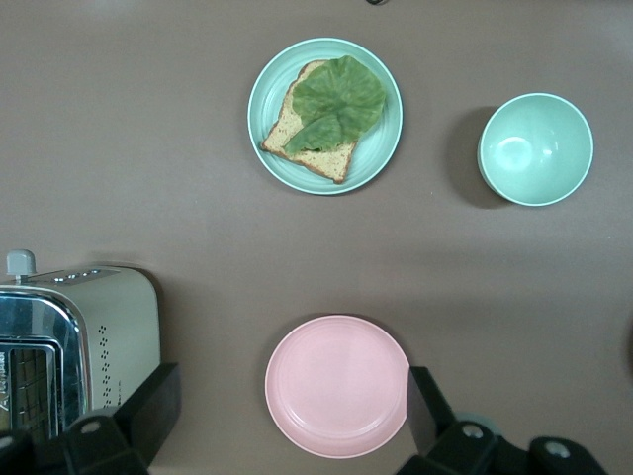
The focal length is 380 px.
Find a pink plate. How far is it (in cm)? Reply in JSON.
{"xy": [337, 370], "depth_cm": 53.6}
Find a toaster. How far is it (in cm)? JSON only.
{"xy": [80, 340], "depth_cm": 36.2}
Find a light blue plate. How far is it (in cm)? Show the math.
Position in the image: (377, 145)
Opposite edges: (325, 38), (325, 194)
Apparent size = 194 - 38 = 156 px
Physical size ≈ 20.1 cm
Depth = focal length · physical size / apparent size = 380 · 20.1 / 156 = 49.0 cm
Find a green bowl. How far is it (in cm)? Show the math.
Position in the image: (535, 153)
Opposite edges: (486, 124), (585, 174)
Apparent size = √((585 - 486)² + (174 - 124)²) = 111 px
Physical size ≈ 13.1 cm
Depth = focal length · physical size / apparent size = 380 · 13.1 / 111 = 44.8 cm
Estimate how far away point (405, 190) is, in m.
0.517
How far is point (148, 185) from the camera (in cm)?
52.7
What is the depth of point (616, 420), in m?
0.528
